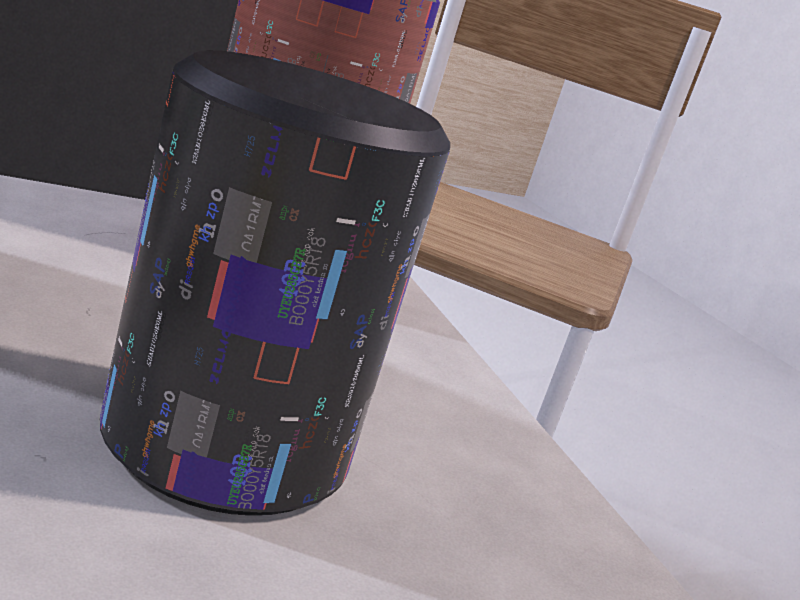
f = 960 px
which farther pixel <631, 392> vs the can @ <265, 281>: Pixel <631, 392>
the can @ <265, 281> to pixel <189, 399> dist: 38 mm
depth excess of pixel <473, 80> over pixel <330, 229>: 3516 mm
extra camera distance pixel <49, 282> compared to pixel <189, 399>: 117 mm
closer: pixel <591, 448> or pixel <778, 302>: Pixel <591, 448>
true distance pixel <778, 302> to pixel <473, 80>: 1455 mm
